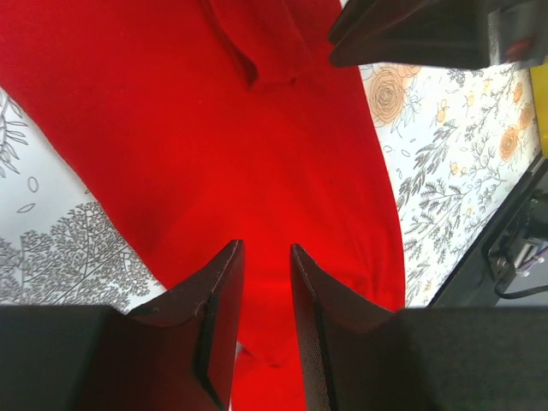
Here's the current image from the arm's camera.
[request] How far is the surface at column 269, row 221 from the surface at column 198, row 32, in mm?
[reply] 124 millimeters
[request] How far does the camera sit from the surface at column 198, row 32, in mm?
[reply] 180 millimeters
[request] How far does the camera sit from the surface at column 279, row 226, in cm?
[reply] 24.0 centimeters
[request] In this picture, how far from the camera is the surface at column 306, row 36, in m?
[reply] 0.212 meters
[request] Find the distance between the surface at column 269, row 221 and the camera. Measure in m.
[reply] 0.234 meters
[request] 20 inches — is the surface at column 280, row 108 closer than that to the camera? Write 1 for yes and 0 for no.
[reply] 1
